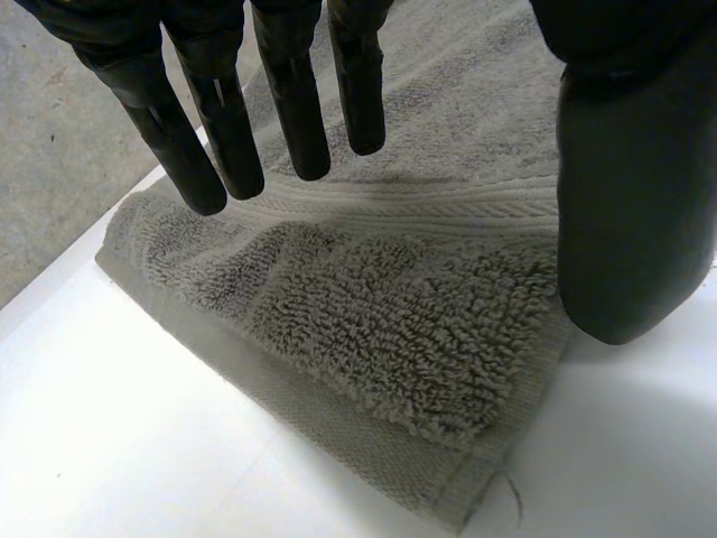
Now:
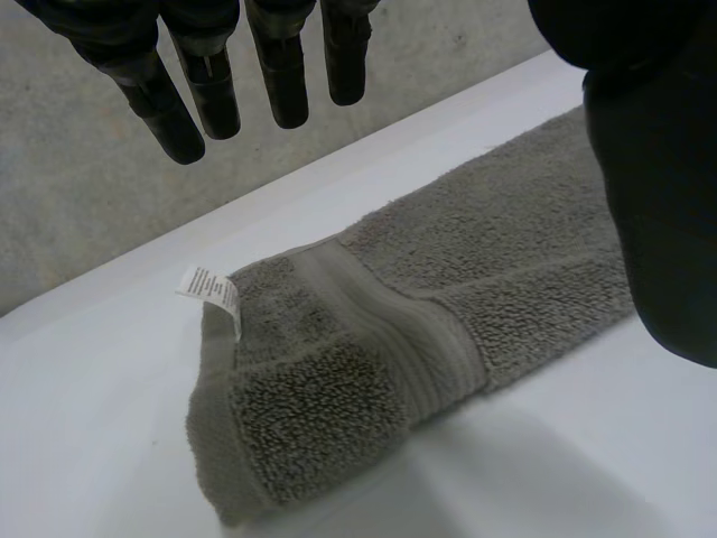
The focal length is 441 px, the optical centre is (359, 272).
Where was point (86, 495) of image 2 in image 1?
out of view
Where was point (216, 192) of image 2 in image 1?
[92, 201]
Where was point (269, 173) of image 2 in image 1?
[143, 163]
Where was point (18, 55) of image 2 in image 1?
out of view
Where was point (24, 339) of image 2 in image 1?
out of view
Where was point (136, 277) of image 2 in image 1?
[25, 317]
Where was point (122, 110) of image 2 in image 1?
out of view
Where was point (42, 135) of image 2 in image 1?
out of view
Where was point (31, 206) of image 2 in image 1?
out of view
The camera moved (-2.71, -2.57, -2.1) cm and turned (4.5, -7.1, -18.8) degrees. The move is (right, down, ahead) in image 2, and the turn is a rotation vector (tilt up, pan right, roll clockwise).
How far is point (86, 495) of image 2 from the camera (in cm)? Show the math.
Same point in image 1: out of view, so can't triangulate
Estimated depth ≈ 20.3 cm
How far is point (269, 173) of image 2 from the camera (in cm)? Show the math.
Same point in image 1: (143, 163)
Lens distortion: small
Without the rotation = (143, 163) rotated by (-4.5, 7.1, 18.8) degrees = (247, 152)
Disparity in x = 247 - 269 = -22 px
Pixels from centre = 247 - 359 = -112 px
Depth = (focal length · move right - pixels from centre · move ahead) / disparity = (441 · (-2.71) - (-112) · (-2.1)) / (-22) = (-1195.11 - 235.2) / (-22) = -1430.31 / (-22) = 65.0 cm
